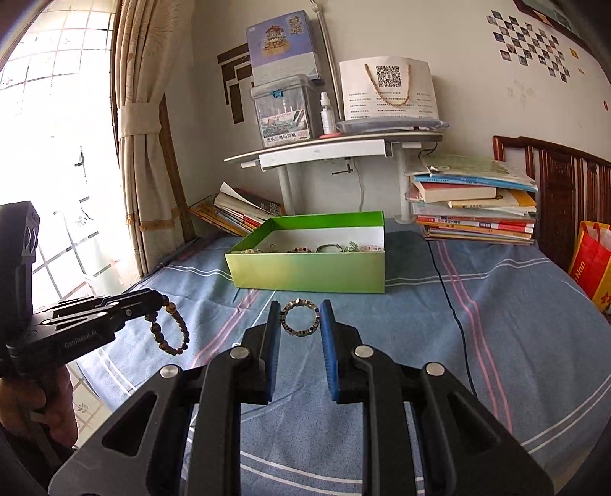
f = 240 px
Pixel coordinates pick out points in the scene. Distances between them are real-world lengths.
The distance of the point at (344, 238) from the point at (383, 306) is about 0.23 meters.
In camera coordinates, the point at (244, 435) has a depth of 0.17 meters.
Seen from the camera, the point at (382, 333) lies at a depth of 0.28 meters.
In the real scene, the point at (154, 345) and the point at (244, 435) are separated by 0.23 meters, point to point.
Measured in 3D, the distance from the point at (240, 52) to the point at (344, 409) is 0.97 meters.
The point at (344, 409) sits 0.19 meters from the camera.
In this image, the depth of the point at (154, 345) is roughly 0.30 meters.
